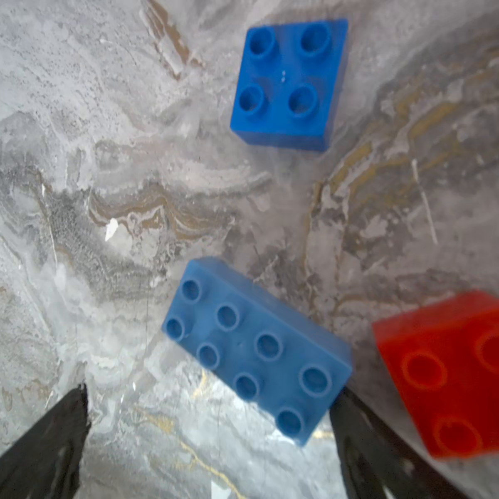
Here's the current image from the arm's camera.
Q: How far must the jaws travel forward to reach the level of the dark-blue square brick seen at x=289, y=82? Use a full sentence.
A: The fingertips would draw even with the dark-blue square brick seen at x=289, y=82 after a forward move of 3.8 cm.
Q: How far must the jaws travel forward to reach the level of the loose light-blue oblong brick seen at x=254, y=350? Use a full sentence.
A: The fingertips would draw even with the loose light-blue oblong brick seen at x=254, y=350 after a forward move of 0.8 cm.
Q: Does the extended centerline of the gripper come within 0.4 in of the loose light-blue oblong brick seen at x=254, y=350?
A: no
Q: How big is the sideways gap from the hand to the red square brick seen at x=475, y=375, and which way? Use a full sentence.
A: Relative to the jaws, the side-to-side position of the red square brick seen at x=475, y=375 is 6.7 cm right.
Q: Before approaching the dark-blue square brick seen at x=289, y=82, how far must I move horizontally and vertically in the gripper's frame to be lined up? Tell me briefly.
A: Move 2.4 cm right and 9.2 cm up.
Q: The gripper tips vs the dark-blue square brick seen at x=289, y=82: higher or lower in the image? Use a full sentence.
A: The gripper tips are lower in the image.
